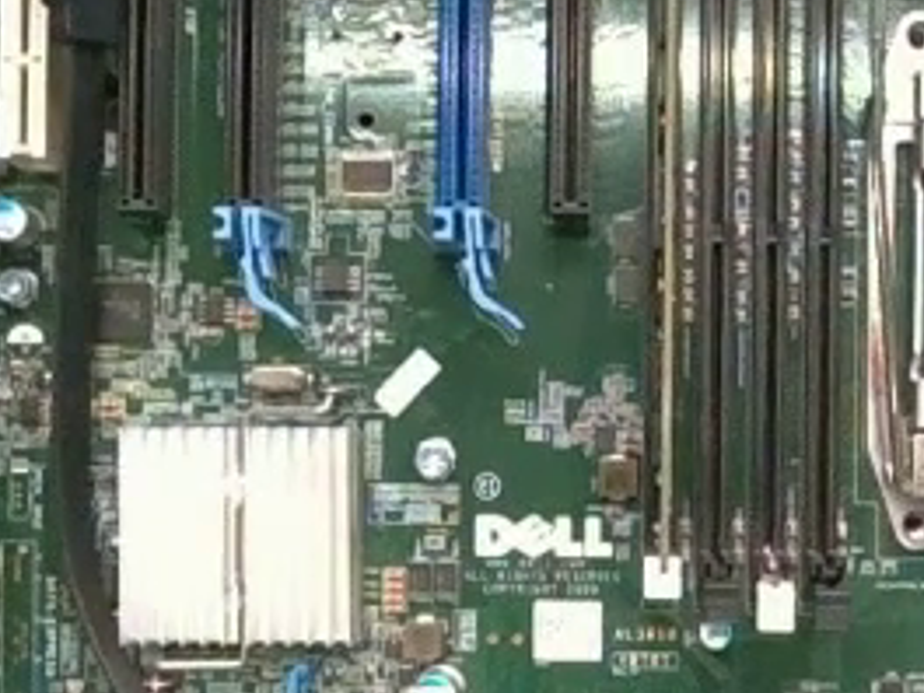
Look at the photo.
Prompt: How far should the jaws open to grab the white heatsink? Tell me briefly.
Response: Around 45 mm, I'd say.

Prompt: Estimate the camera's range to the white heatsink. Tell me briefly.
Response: I'd estimate 258 mm.

